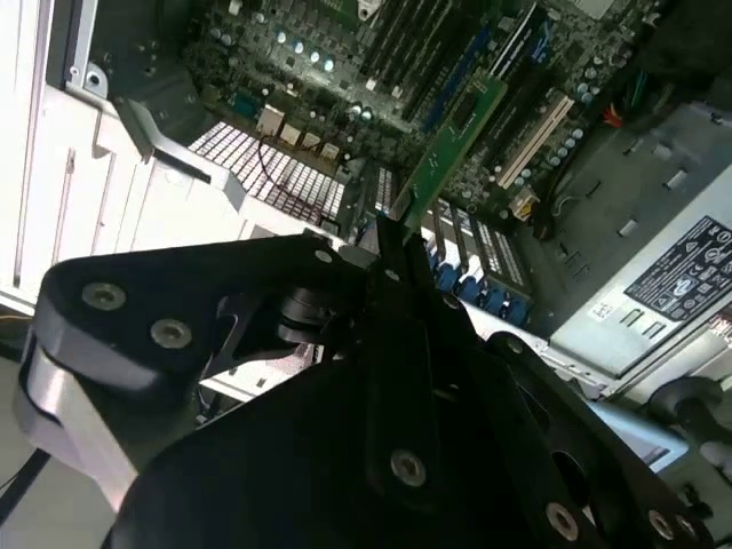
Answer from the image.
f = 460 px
Q: I need to know: is the surface at 398,167 over 20 cm from the camera?
A: Yes.
Q: How far is the surface at 205,114 located from the surface at 625,445? (Unit: centimeters)
A: 34.2 cm.
Q: What's the z-distance of the surface at 227,422 from the camera? (Unit: centimeters)
A: 6.7 cm.
Q: Estimate depth: the surface at 158,208. (Unit: centimeters)
A: 46.8 cm.
Q: Which would the camera see as farther away: the surface at 625,445 or the surface at 622,436?
A: The surface at 622,436.
Q: How far off is the surface at 205,114 from whoever took this picture? (Unit: centimeters)
A: 34.4 cm.
Q: For this image, determine the depth of the surface at 106,39. (Unit: centimeters)
A: 25.9 cm.
